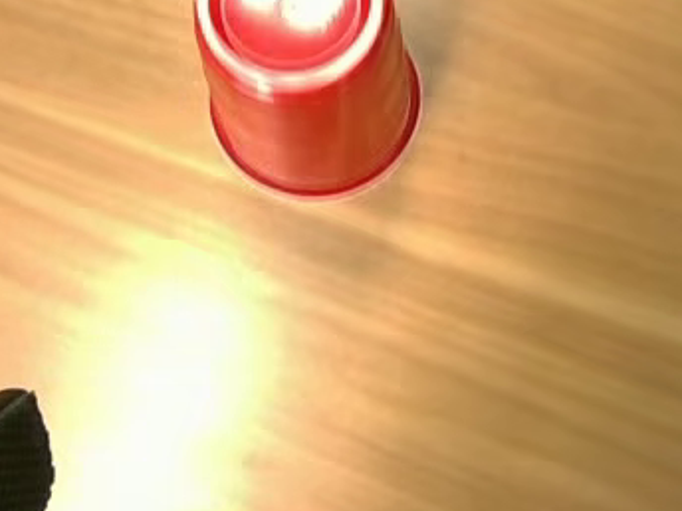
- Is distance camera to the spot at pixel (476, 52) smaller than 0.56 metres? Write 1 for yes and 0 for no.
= 1
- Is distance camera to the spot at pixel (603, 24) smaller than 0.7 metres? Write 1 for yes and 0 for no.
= 1
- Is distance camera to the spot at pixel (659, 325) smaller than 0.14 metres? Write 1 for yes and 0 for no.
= 0
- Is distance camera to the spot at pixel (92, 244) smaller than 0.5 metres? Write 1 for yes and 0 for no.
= 1
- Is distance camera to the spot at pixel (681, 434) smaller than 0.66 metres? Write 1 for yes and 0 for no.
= 1
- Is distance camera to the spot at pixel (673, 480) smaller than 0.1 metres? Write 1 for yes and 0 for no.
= 0
